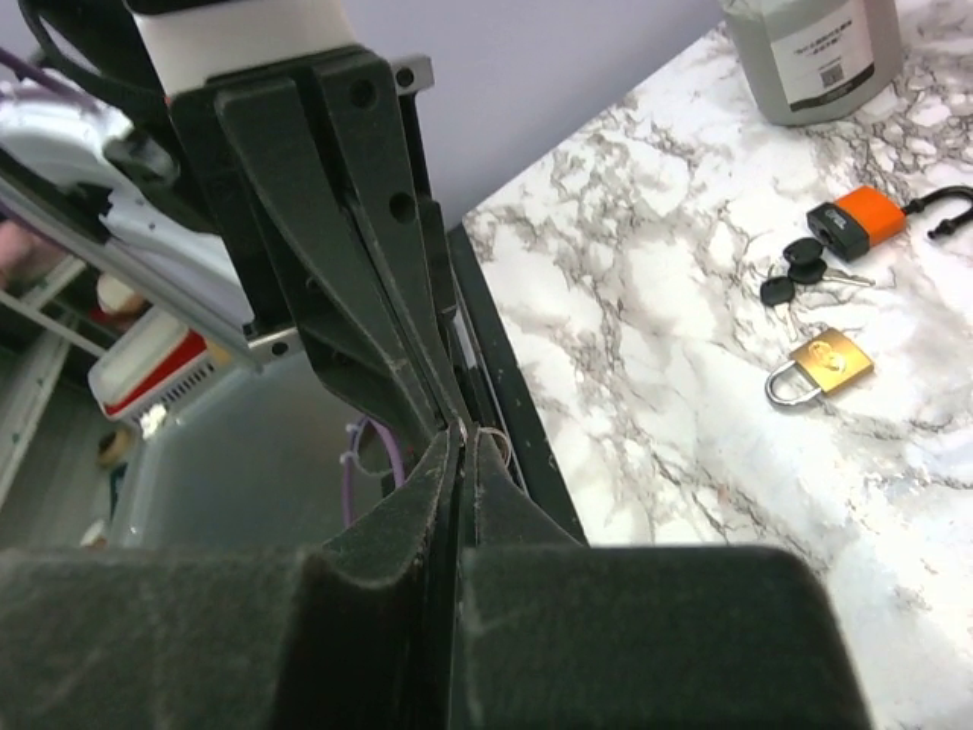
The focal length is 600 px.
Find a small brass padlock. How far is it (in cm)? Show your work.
Position in the image: (829, 361)
Edges: (801, 347), (828, 393)
Size in the image = sqrt((828 - 801)**2 + (393 - 347)**2) = 53 px
Real size ~ 3.4 cm
Distance from the camera = focal length * real size / size in the image = 600 * 3.4 / 53 = 38.5 cm
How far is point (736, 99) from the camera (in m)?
0.551
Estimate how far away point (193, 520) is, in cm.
69.7
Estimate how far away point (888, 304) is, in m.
0.368
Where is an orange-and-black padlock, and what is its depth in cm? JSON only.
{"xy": [862, 219], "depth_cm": 38.8}
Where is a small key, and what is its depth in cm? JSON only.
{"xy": [801, 251], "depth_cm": 40.6}
